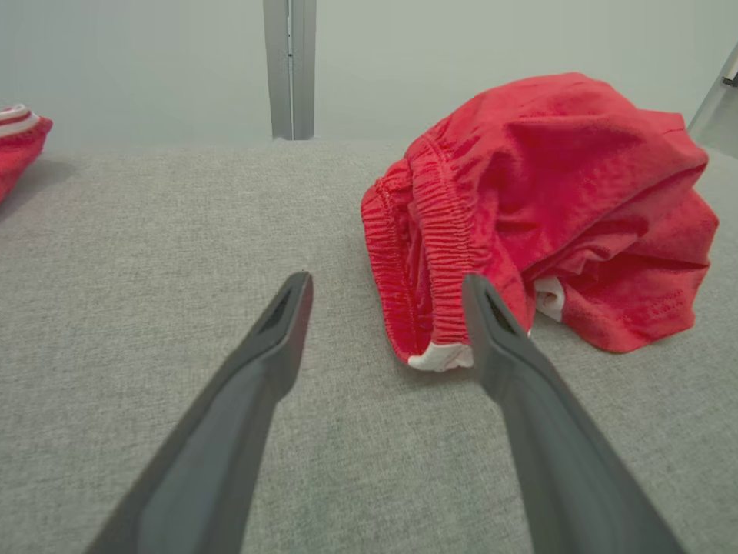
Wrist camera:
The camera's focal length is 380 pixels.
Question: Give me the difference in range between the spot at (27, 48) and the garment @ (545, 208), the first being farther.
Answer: around 32.9 cm

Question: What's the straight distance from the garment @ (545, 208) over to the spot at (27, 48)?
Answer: around 68.7 cm

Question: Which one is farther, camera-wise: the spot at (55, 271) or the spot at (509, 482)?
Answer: the spot at (55, 271)

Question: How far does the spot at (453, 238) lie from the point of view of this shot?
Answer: around 14.2 cm

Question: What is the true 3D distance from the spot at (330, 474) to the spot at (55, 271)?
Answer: around 17.7 cm

